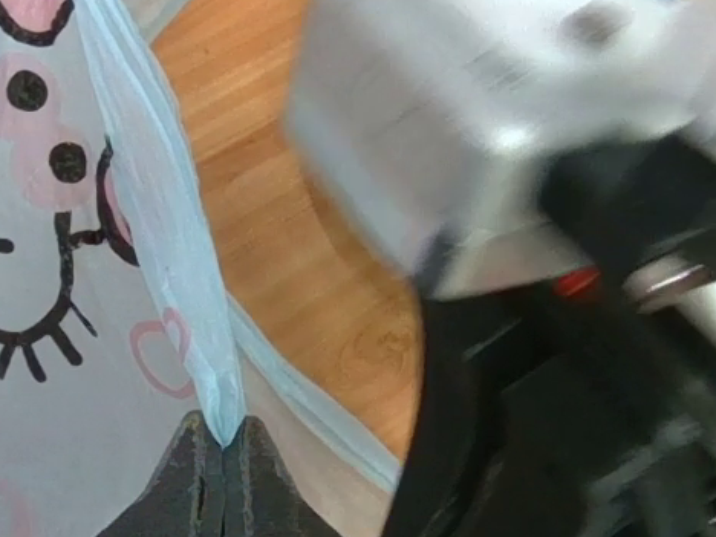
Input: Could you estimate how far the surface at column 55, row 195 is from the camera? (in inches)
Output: 14.5 in.
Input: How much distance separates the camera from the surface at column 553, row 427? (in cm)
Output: Approximately 15.6 cm.
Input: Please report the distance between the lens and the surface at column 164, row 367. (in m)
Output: Roughly 0.377 m from the viewpoint.
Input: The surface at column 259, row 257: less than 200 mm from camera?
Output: No
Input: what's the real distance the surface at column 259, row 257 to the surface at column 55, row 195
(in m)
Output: About 0.087 m.
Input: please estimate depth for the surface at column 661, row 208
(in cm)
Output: I'd say 11.9 cm.
